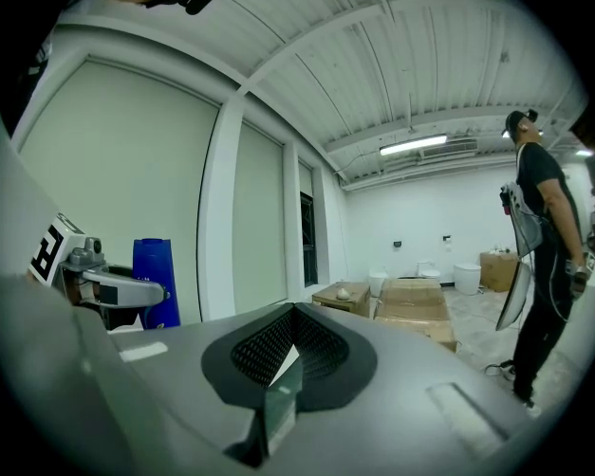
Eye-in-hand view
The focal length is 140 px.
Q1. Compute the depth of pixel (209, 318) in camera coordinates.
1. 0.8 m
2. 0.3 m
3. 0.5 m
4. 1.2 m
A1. 1.

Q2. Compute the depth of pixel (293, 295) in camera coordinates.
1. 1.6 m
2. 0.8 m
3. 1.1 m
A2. 1.

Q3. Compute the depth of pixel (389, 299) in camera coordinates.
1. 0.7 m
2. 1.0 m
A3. 2.

